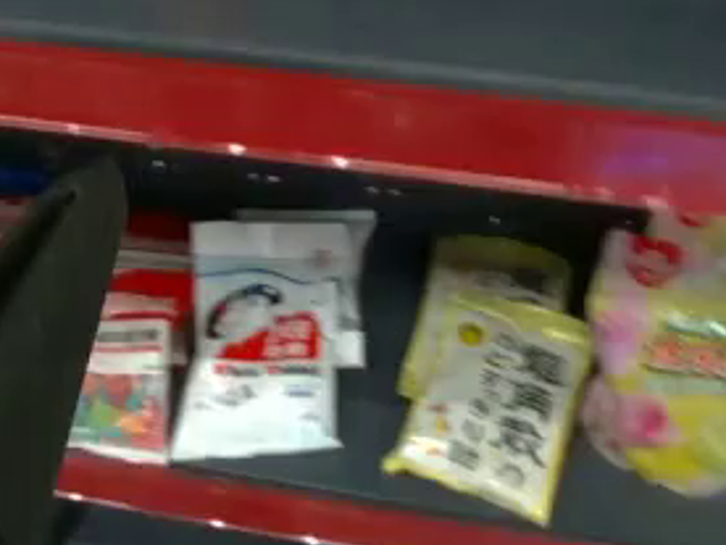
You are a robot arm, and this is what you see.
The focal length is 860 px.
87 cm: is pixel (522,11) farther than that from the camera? Nope
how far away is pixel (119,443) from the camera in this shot About 72.8 cm
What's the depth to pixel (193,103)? About 39.2 cm
